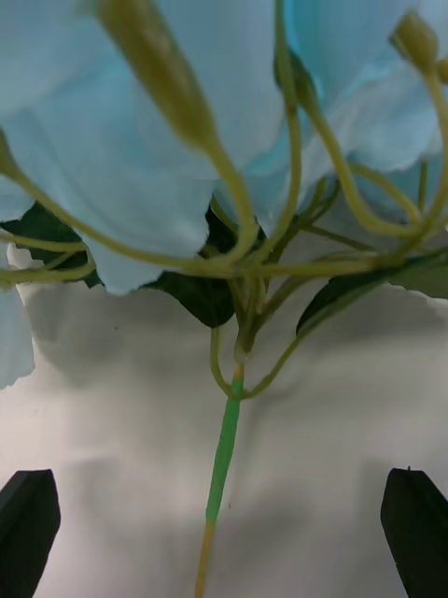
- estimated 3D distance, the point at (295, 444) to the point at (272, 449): 8 mm
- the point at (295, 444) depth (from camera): 129 mm
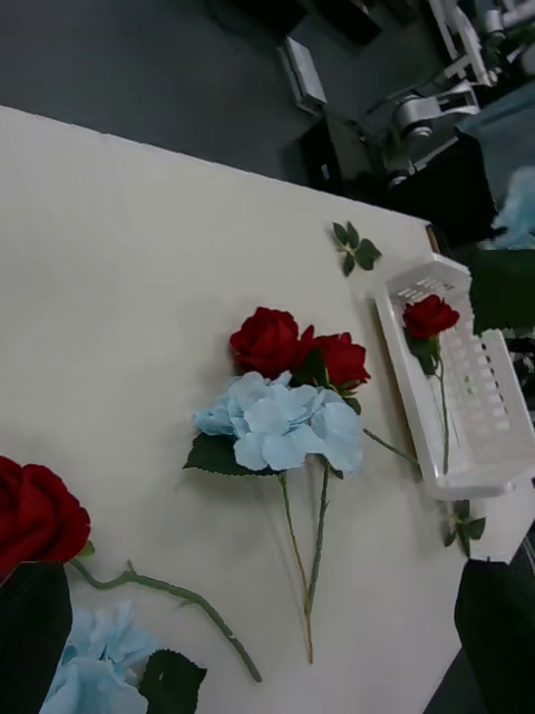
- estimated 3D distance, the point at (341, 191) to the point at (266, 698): 2101 mm
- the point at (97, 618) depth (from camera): 281 mm
